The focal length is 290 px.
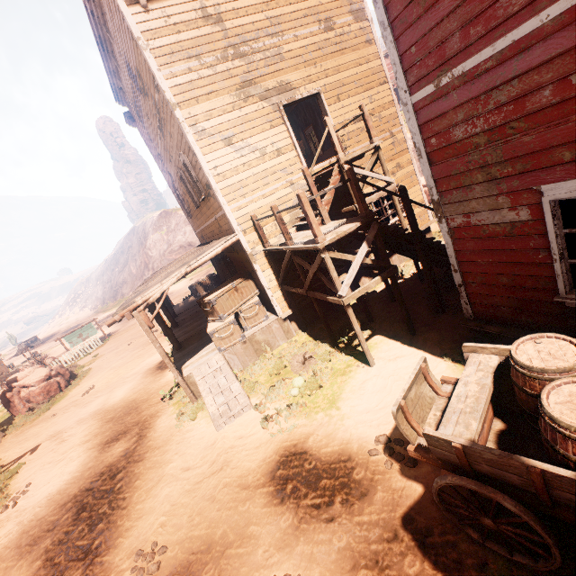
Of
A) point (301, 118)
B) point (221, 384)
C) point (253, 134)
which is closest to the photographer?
point (221, 384)

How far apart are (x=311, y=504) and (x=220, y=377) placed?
4.82 m

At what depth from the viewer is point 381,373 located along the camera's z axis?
683 centimetres

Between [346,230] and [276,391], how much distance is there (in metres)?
4.60

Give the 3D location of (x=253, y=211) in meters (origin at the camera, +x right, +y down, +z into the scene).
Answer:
(-1.14, -2.53, 9.48)

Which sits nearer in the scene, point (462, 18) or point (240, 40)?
point (462, 18)

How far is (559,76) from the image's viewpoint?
9.70 feet

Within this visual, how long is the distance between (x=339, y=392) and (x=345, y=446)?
1466 mm

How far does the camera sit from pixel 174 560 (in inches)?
194

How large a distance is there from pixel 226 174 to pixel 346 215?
15.1 ft

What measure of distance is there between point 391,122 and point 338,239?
7751 mm

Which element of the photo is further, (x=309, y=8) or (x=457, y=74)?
(x=309, y=8)

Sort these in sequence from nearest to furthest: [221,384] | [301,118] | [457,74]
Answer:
1. [457,74]
2. [221,384]
3. [301,118]

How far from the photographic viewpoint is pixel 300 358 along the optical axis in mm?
8562

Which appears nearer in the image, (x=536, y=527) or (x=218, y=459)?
(x=536, y=527)

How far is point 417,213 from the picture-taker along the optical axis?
12211 millimetres

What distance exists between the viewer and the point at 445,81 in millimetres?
3852

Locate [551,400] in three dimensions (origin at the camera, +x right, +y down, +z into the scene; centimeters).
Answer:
(236, 101, 259)

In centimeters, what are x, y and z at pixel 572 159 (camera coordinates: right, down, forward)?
(316, -142, 319)

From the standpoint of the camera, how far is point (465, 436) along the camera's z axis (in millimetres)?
3090

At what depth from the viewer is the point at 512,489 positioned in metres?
2.93

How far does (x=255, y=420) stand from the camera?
7305mm

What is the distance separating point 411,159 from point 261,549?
13011 millimetres
